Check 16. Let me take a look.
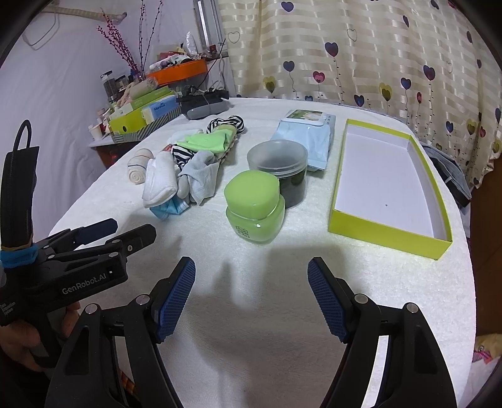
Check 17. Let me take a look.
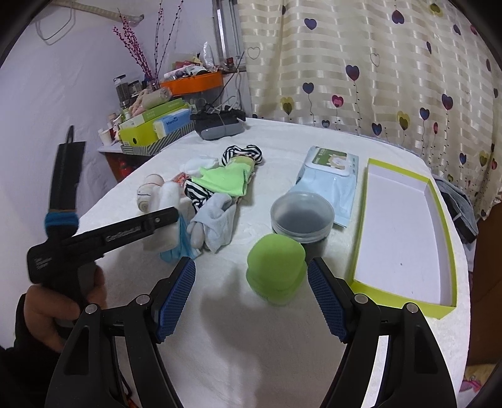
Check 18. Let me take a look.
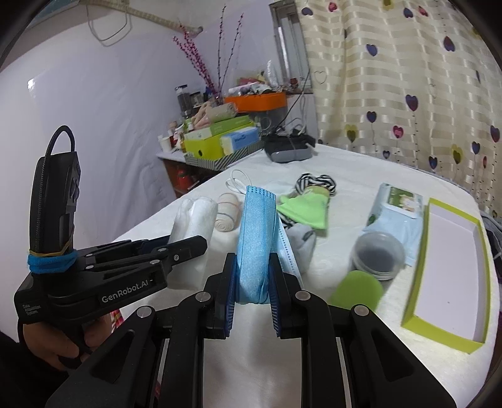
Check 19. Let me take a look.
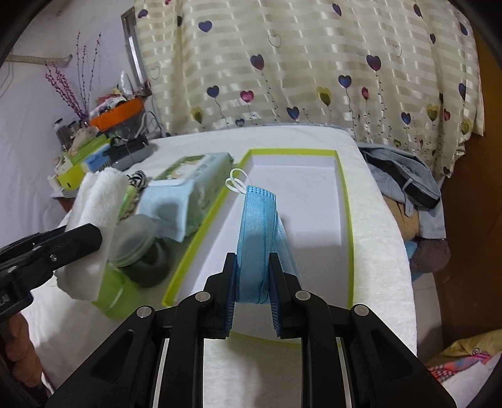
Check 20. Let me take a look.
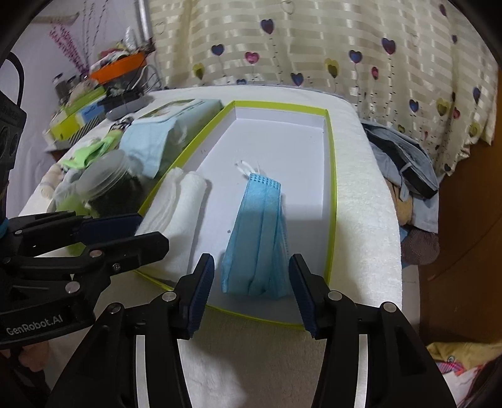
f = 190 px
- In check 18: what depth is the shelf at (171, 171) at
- ~1.174m
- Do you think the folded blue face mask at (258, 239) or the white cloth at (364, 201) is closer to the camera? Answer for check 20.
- the folded blue face mask
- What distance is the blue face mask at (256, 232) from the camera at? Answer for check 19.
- ~0.124m
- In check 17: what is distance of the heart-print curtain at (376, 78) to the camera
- ~0.434m
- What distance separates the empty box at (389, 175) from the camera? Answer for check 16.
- ~0.243m
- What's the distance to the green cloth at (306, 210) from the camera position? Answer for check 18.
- ~0.282m
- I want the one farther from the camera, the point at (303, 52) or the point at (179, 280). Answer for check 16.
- the point at (303, 52)
